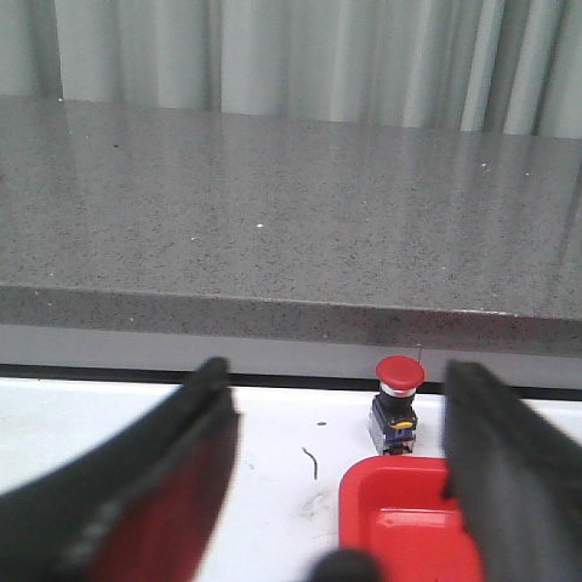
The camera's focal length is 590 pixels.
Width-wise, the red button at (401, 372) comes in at four centimetres.
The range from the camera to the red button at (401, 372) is forty-seven centimetres.
